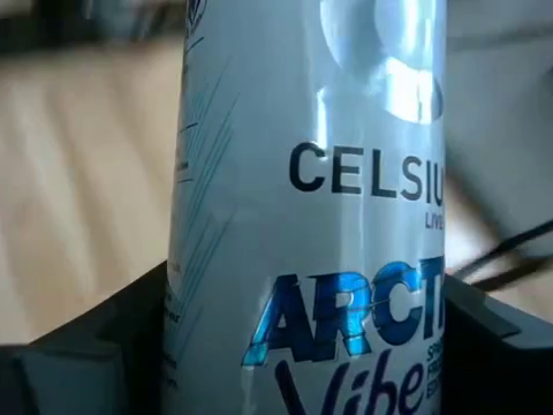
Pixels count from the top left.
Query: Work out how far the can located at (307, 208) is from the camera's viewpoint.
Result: ~6.5 cm
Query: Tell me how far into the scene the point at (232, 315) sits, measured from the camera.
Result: ~6.4 cm
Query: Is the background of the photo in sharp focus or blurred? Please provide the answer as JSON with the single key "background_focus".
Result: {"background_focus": "blurred"}
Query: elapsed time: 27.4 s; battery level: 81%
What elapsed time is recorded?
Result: 27.4 s
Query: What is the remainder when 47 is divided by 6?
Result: The remainder when 47 is divided by 6 is 5.
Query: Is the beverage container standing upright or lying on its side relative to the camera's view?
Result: The beverage container appears upright in the camera's view.
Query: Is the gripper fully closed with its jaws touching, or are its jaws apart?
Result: Jaws apart
